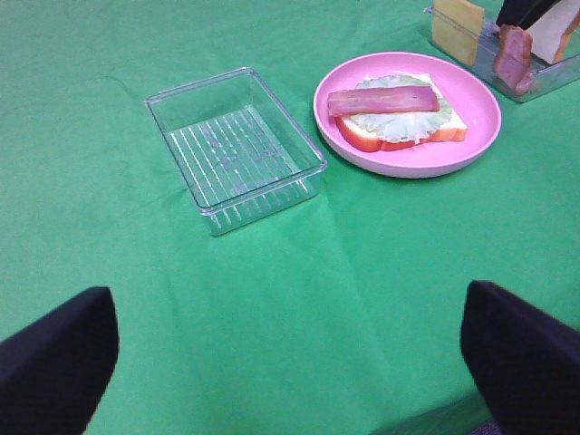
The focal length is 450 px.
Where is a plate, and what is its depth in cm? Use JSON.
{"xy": [433, 159], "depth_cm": 49.5}
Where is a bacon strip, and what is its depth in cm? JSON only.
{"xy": [401, 99], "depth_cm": 51.8}
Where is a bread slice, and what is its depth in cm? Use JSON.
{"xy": [365, 140], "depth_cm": 49.8}
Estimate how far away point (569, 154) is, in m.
0.50
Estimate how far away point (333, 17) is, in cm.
71.1
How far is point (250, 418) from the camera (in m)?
0.33
